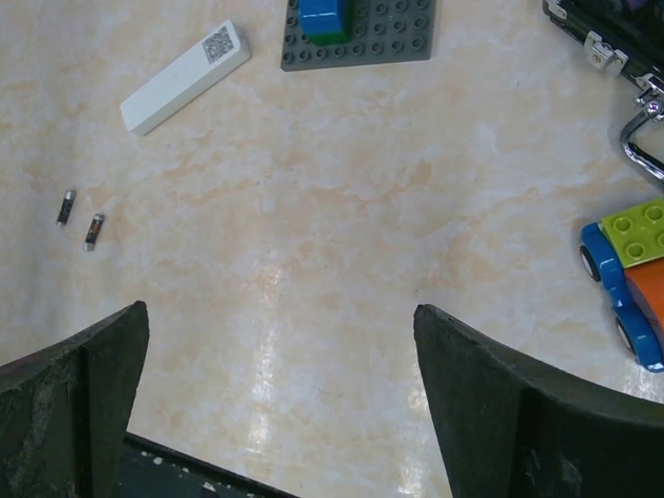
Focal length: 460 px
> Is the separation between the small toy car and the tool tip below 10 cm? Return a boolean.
false
